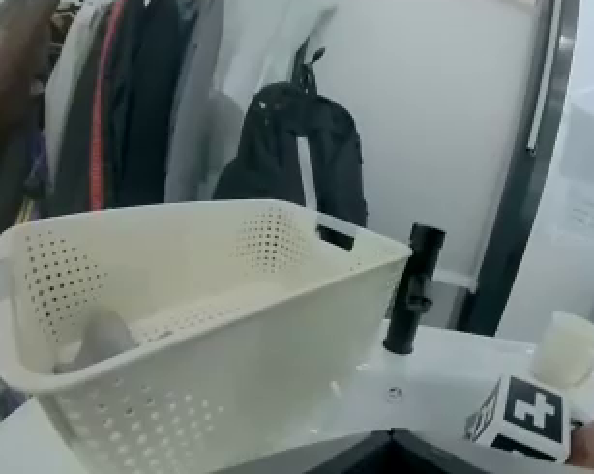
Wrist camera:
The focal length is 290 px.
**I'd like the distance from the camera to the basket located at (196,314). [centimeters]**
~39.5 cm.

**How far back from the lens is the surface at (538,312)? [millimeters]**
~980 mm.

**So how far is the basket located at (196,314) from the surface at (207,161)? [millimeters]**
~401 mm.

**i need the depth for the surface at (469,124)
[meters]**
~0.980 m.

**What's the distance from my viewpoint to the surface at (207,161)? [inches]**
~26.9 in.

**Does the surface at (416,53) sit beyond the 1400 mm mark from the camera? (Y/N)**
N.

